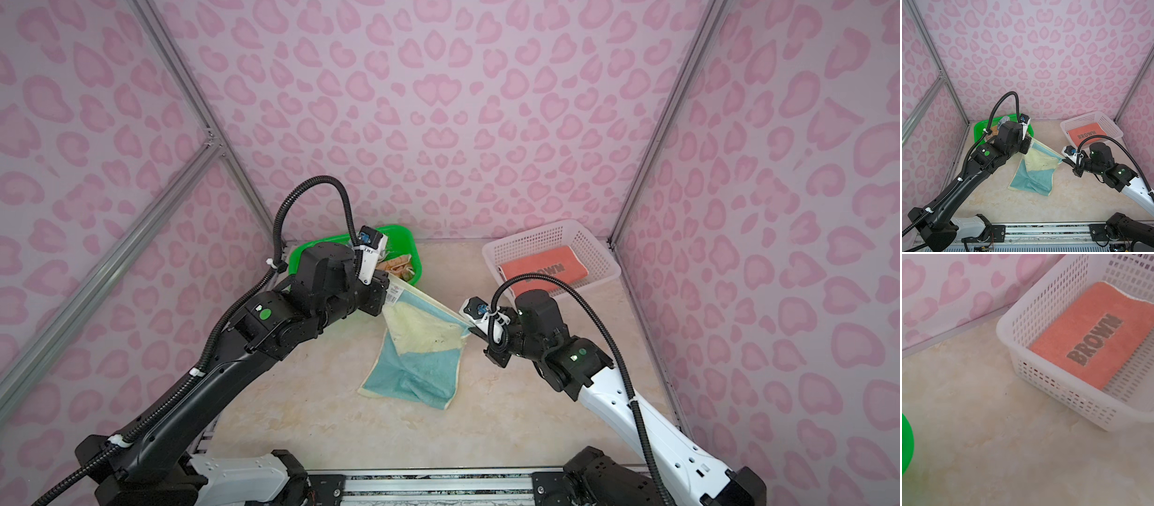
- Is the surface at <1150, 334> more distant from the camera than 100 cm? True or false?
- false
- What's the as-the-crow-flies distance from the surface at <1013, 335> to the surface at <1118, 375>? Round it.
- 20 cm
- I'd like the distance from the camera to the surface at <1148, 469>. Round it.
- 51 cm
